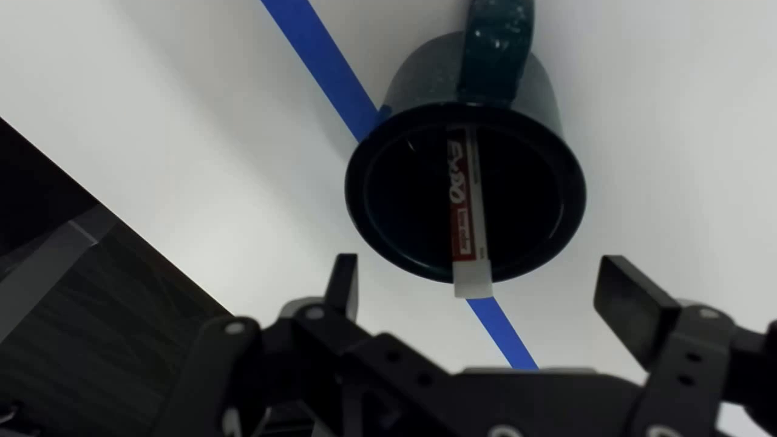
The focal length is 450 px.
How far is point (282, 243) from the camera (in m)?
0.373
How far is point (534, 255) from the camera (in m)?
0.211
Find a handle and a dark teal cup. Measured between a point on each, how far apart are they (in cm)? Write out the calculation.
Handle: at (500, 20), depth ≈ 16.0 cm
Dark teal cup: at (470, 81), depth ≈ 17.0 cm
Gap across the image ≈ 2.1 cm
Depth gap = 17.0 − 16.0 = 1.0 cm
Straight-line distance = √(gap across the image² + depth gap²) = √(2.1² + 1.0²) = 2.3 cm
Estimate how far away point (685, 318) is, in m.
0.114
